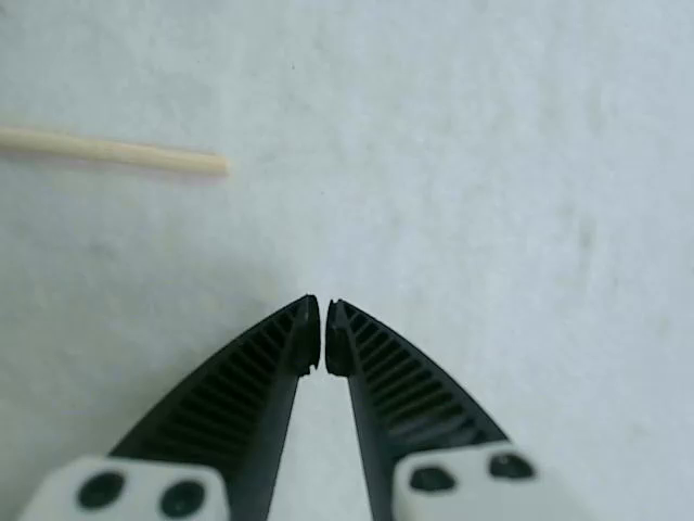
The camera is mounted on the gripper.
Prompt: depth of the spot at pixel x=99, y=395
(Unit: centimeters)
Response: 16.2 centimetres

Prompt: If I'm looking through this camera, how far away is the spot at pixel x=393, y=149, in centimeters?
Response: 19.5 centimetres

Prompt: Tell me how far into the scene the spot at pixel x=672, y=70 sits, measured from the camera. (Unit: centimeters)
Response: 23.8 centimetres

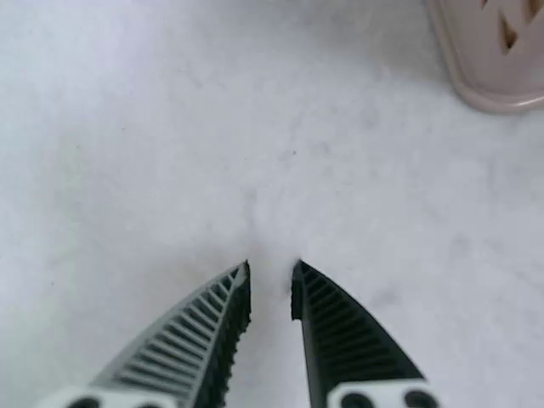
Prompt: depth of the spot at pixel x=67, y=286
(Unit: centimeters)
Response: 17.6 centimetres

Prompt: If I'm looking through this camera, how far away is the spot at pixel x=363, y=31, in centimeters?
Response: 16.1 centimetres

Prompt: Tell me how far into the scene the spot at pixel x=23, y=246 sits, measured from the camera. (Unit: centimeters)
Response: 18.0 centimetres

